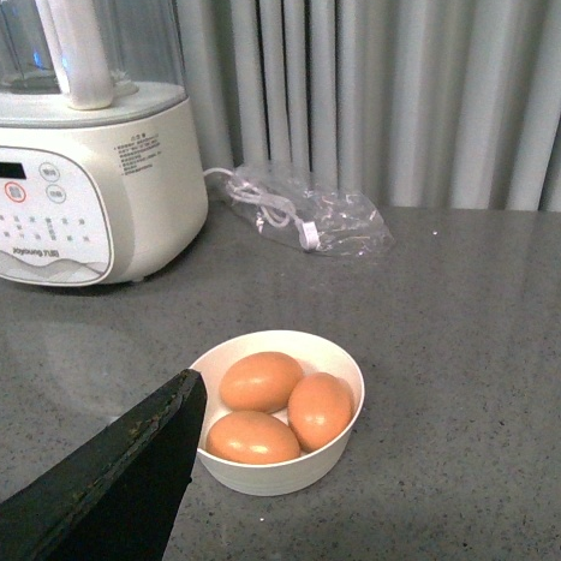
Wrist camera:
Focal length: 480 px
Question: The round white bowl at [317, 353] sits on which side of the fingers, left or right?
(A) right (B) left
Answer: (B) left

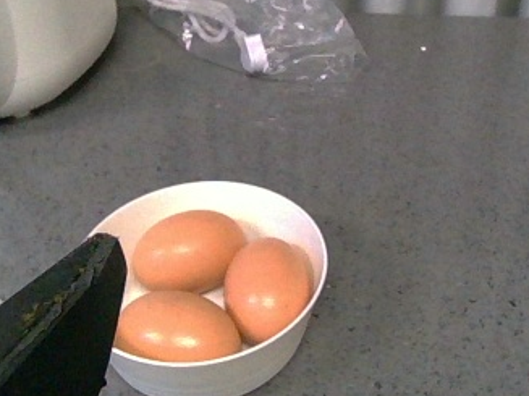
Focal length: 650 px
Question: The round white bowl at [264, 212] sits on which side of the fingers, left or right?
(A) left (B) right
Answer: (A) left

